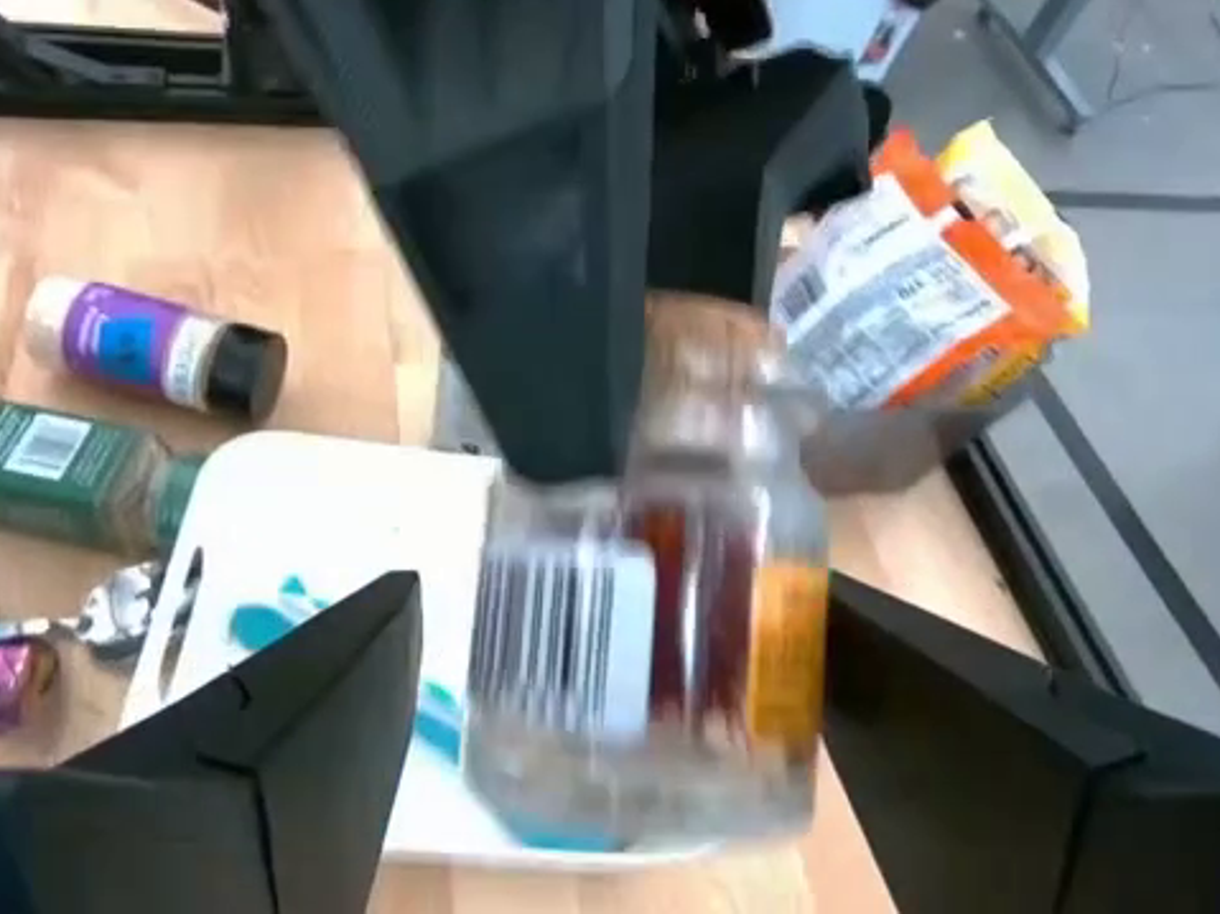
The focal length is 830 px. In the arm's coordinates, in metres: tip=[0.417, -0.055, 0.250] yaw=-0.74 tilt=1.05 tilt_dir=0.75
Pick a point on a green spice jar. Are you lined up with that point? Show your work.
Green spice jar: at (59, 477)
Where the gripper would land if lowered vertically: (605, 600)
Error right in the image ~ -0.173 m
Error up in the image ~ 0.147 m
Image right, in the arm's axes = (cos(yaw), sin(yaw)) = (cos(-0.74), sin(-0.74)) = (0.738, -0.674)
Image up, in the arm's axes = (-sin(yaw), cos(yaw)) = (0.674, 0.738)
Move = error right * image right + error up * image up = -0.173 * (0.738, -0.674) + 0.147 * (0.674, 0.738) = (-0.029, 0.225) m
Goal = tip + move = (0.417, -0.055) + (-0.029, 0.225) = (0.388, 0.170) m
Length of the move = sqrt((-0.029)**2 + 0.225**2) = 0.227 m
Lined up (within 0.02 m)? 0.227 >= 0.02, so no
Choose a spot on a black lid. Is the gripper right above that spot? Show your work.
Black lid: at (253, 352)
Where the gripper would land if lowered vertically: (605, 600)
Error right in the image ~ -0.113 m
Error up in the image ~ 0.223 m
Image right, in the arm's axes = (cos(yaw), sin(yaw)) = (cos(-0.74), sin(-0.74)) = (0.738, -0.674)
Image up, in the arm's axes = (-sin(yaw), cos(yaw)) = (0.674, 0.738)
Move = error right * image right + error up * image up = -0.113 * (0.738, -0.674) + 0.223 * (0.674, 0.738) = (0.067, 0.241) m
Goal = tip + move = (0.417, -0.055) + (0.067, 0.241) = (0.484, 0.186) m
Length of the move = sqrt(0.067**2 + 0.241**2) = 0.250 m
Lined up (within 0.02 m)? 0.250 >= 0.02, so no
